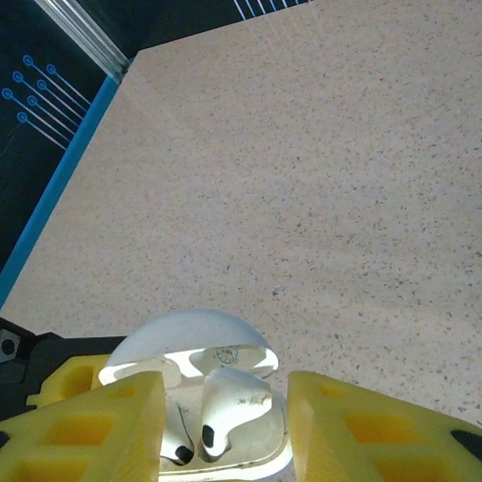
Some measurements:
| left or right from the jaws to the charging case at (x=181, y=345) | left |
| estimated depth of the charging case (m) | 0.097 |
